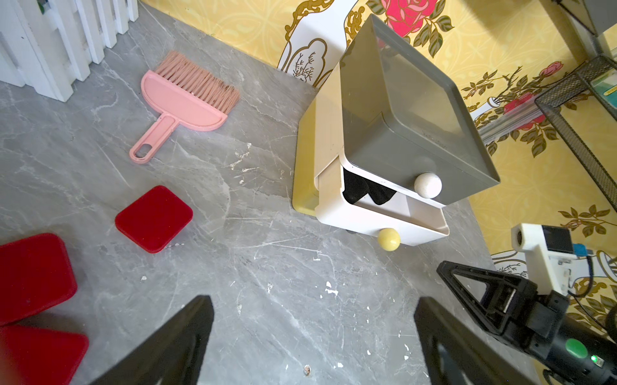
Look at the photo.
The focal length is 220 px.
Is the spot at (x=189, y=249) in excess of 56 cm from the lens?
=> no
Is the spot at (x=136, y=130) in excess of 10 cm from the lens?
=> yes
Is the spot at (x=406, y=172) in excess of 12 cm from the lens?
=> yes
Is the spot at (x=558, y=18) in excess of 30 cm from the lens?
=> yes
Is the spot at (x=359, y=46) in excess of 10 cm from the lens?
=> yes
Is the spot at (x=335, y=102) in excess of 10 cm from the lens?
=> yes
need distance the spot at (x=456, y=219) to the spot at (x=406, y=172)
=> roughly 48.4 cm
